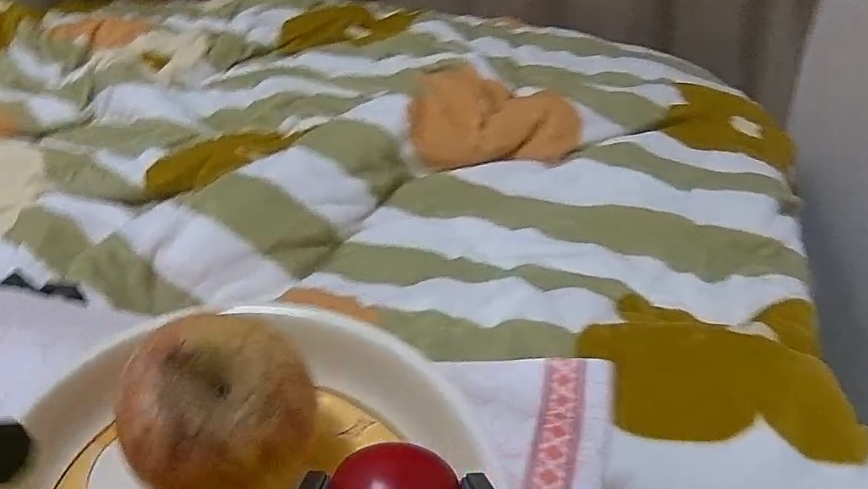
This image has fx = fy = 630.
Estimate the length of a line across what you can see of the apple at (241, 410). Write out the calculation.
Physical span ≈ 7.0 cm
Edges: (114, 427), (319, 400)
Span in pixels = √((319 − 114)² + (427 − 400)²) = 207 px
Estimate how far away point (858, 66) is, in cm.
67.3
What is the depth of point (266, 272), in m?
0.59
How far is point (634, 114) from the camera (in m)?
0.77
